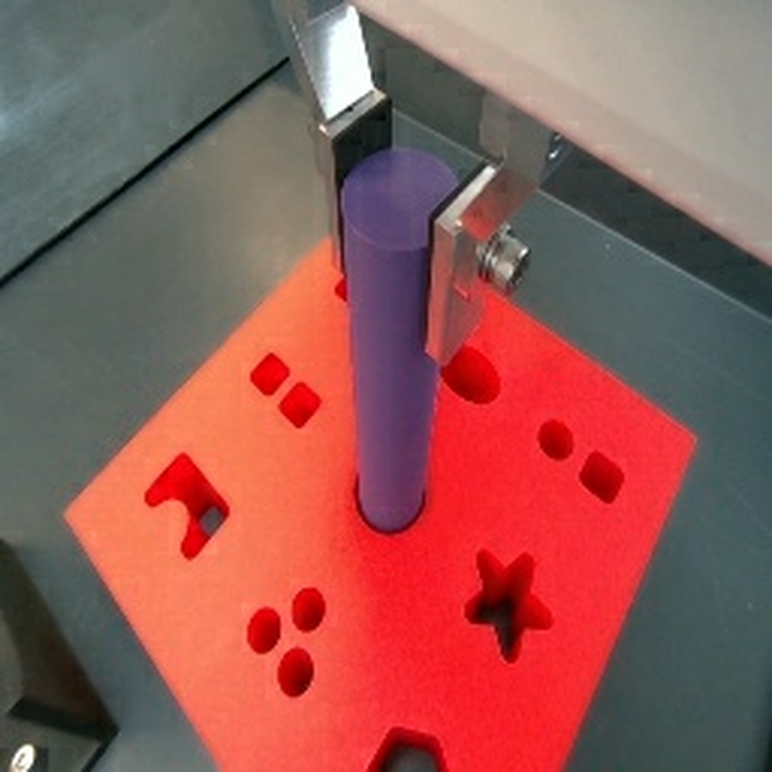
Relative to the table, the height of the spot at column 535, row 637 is 4.8 cm.
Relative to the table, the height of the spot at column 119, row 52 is 5.5 cm.
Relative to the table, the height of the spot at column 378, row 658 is 4.9 cm.
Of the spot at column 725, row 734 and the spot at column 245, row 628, the spot at column 725, row 734 is lower.
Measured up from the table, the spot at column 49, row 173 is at 2.7 cm.
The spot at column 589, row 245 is 0.0 cm above the table.
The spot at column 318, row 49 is 20.3 cm above the table.
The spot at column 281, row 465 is 4.9 cm above the table.
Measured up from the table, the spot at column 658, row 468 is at 4.8 cm.
